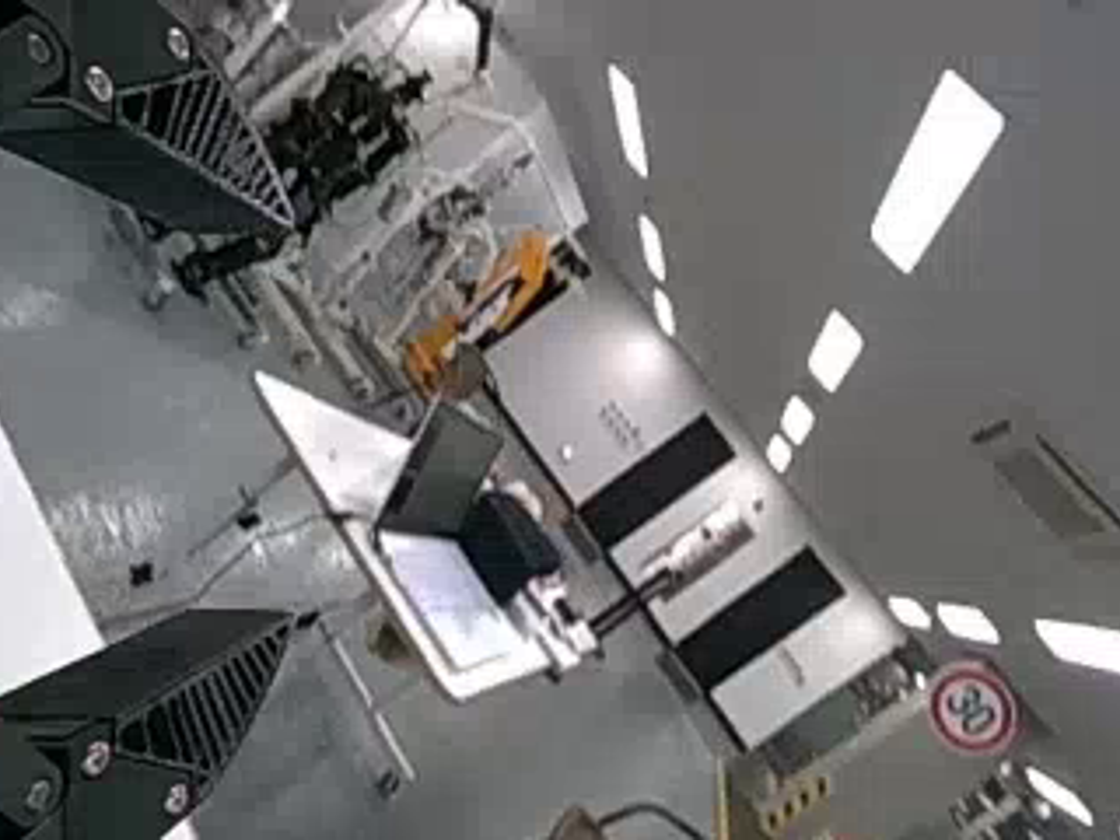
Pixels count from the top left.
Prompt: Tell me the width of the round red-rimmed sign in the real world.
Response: I'd say 1.5 ft.

